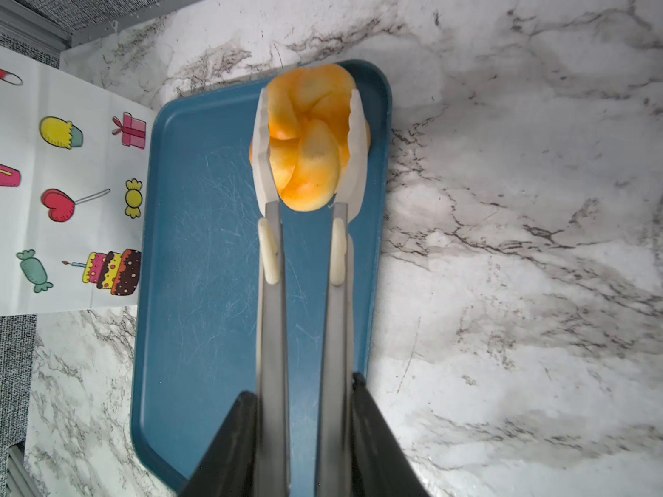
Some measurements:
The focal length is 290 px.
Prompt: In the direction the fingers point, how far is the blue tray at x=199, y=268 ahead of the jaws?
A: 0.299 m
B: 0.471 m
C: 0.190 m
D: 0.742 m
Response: C

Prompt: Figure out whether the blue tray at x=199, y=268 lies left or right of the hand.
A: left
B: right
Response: A

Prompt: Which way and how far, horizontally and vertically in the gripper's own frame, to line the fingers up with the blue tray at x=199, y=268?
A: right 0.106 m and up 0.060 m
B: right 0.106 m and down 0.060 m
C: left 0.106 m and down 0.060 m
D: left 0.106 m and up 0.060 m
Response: C

